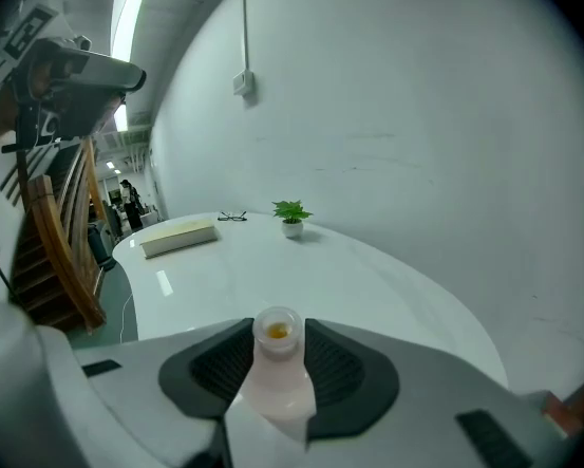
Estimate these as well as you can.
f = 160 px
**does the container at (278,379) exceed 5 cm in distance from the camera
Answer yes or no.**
Yes.

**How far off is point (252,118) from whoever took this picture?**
About 56.3 cm.

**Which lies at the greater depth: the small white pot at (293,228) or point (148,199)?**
Point (148,199).

